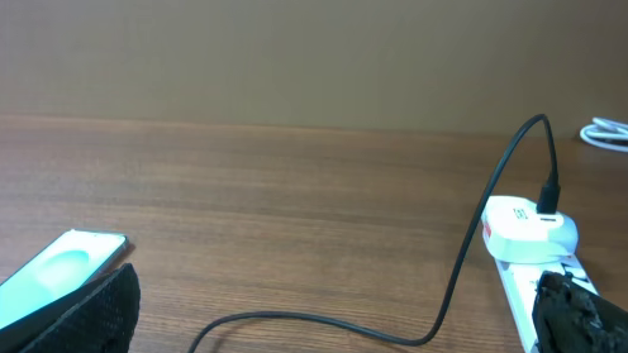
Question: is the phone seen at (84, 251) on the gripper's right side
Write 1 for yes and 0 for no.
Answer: 0

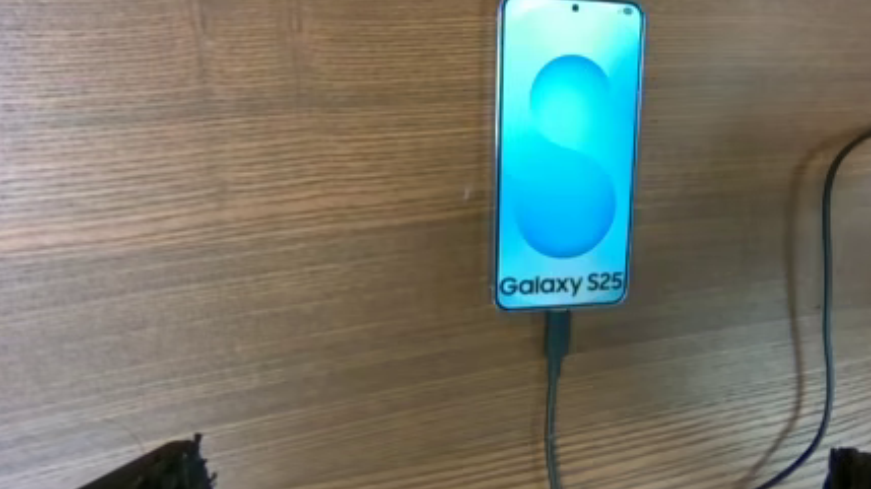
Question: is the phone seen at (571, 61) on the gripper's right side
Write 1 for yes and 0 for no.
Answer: 1

